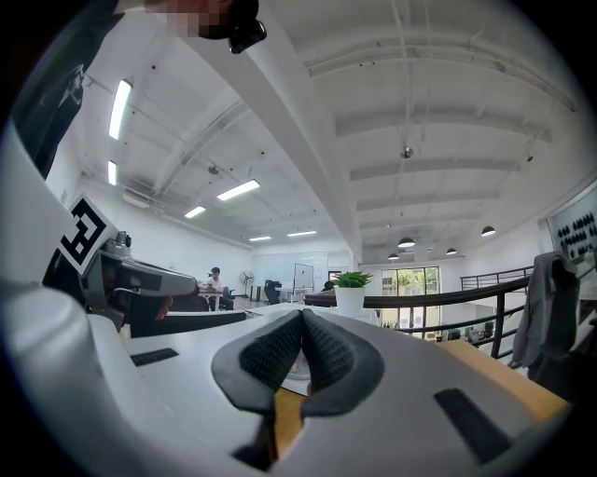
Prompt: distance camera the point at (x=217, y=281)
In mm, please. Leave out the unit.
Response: 3221

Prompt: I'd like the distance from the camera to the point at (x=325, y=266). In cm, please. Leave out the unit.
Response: 608.3

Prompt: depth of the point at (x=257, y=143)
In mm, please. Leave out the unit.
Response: 2654

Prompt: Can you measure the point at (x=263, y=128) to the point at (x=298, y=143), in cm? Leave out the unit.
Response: 197.1

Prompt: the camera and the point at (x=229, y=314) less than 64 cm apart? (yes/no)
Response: Yes.

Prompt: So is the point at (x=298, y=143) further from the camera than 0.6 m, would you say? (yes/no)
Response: Yes.

